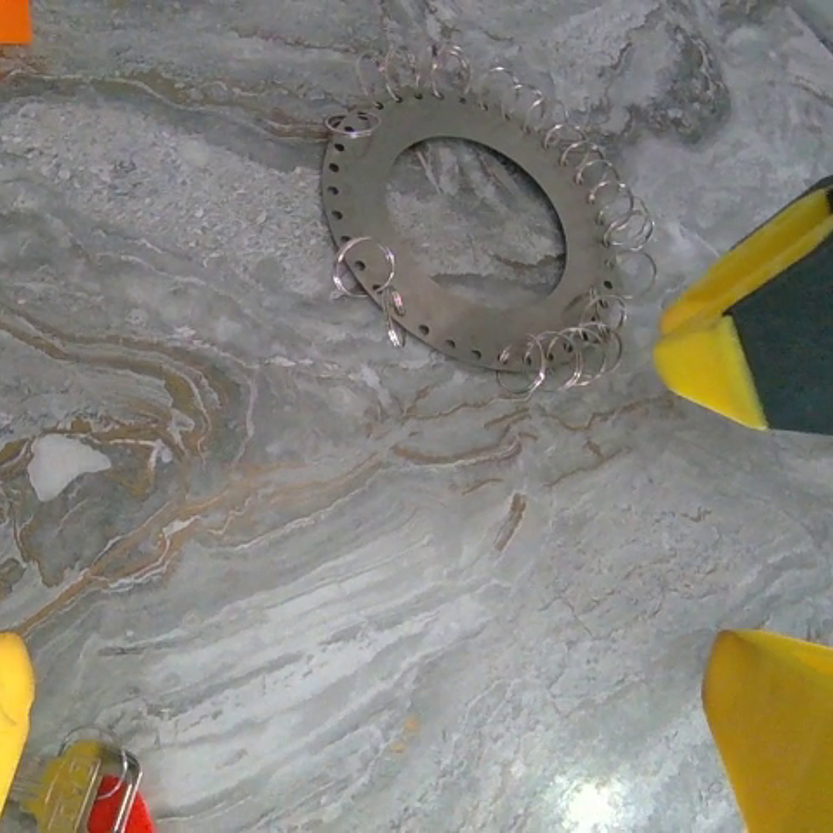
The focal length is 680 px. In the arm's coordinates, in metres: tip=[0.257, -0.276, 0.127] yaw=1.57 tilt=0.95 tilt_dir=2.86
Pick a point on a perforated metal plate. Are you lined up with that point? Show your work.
Perforated metal plate: at (469, 330)
Spot straight below the gripper: (221, 709)
Gap right in the image ~ 0.083 m
Gap up in the image ~ 0.136 m
Image right, in the arm's axes = (cos(yaw), sin(yaw)) = (cos(1.57), sin(1.57)) = (0.001, 1.000)
Image up, in the arm's axes = (-sin(yaw), cos(yaw)) = (-1.000, 0.001)
Move = gap right * image right + gap up * image up = 0.083 * (0.001, 1.000) + 0.136 * (-1.000, 0.001) = (-0.136, 0.083) m
Target = tip + move = (0.257, -0.276) + (-0.136, 0.083) = (0.121, -0.193) m
Distance to move = sqrt((-0.136)**2 + 0.083**2) = 0.159 m
Lined up (within 0.02 m)? 0.159 >= 0.02, so no
